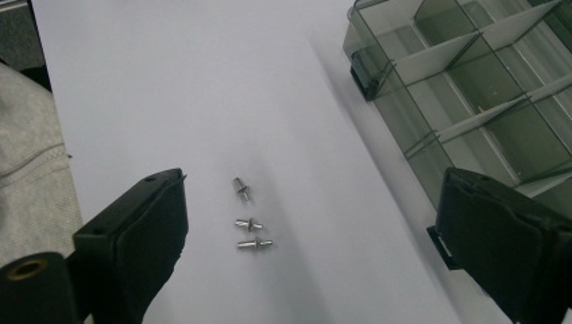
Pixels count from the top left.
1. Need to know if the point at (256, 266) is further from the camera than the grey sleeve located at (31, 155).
no
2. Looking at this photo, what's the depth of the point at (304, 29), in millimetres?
227mm
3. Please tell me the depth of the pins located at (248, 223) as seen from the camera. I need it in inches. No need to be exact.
7in
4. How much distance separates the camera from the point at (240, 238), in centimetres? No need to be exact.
18cm
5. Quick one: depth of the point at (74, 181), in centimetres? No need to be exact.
19cm
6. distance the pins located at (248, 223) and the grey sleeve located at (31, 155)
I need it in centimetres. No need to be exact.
17cm
